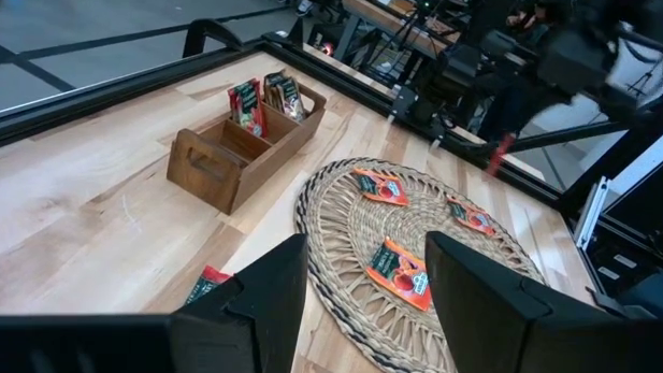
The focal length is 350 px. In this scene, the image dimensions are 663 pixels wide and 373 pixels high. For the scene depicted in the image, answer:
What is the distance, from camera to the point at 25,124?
0.333m

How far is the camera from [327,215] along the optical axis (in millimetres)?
421

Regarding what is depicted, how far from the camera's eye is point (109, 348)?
0.117ft

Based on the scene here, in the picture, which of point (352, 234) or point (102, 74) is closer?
point (352, 234)

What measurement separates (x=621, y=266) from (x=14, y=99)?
7.610ft

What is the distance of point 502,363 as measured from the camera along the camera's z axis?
0.215 feet

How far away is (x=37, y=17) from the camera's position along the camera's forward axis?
7.196ft

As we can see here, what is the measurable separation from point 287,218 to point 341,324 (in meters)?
0.132

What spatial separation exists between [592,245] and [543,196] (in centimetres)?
15.4

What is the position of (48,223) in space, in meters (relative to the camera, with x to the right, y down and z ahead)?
(-0.227, 0.029, 0.280)

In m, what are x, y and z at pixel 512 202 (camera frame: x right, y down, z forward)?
(0.356, 0.032, 0.678)

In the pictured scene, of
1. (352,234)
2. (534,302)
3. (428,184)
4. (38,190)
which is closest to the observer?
(534,302)

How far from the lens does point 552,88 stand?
0.413m

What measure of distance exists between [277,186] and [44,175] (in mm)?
224

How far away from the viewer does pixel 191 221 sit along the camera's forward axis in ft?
1.106

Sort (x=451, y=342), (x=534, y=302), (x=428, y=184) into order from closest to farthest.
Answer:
(x=534, y=302) < (x=451, y=342) < (x=428, y=184)

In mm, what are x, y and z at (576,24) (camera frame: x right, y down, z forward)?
(271, -179, 378)

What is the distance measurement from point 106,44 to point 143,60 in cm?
24.4

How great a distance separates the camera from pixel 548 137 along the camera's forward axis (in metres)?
0.680

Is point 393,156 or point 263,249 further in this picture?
point 393,156

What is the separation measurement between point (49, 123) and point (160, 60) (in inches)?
94.54

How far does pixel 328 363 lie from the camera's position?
11.14 inches

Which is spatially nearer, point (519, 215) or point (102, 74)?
point (519, 215)
